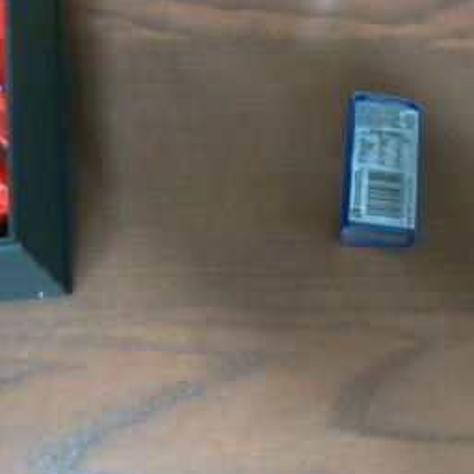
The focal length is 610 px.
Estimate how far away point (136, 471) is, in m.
0.284
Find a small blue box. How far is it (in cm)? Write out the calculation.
Location: (381, 201)
Endpoints: (377, 246), (388, 96)
Size in the image = sqrt((388 - 377)**2 + (246 - 96)**2) = 150 px
Actual size ~ 8.1 cm
Distance = focal length * actual size / size in the image = 610 * 8.1 / 150 = 32.9 cm
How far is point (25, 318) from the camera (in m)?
0.289
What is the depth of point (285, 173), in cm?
32.7
